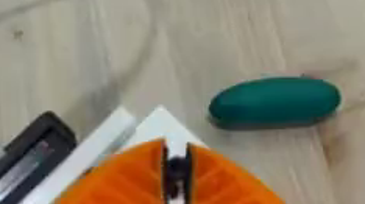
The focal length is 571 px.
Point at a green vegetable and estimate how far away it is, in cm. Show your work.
Location: (273, 102)
Edges: (209, 106), (340, 99)
Apparent size = sqrt((340 - 209)^2 + (106 - 99)^2) = 131 px
Real size: about 9.2 cm
Distance = focal length * real size / apparent size = 571 * 9.2 / 131 = 40.1 cm
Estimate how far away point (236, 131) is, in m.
0.419
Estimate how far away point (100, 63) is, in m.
0.431
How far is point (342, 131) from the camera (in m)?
0.421
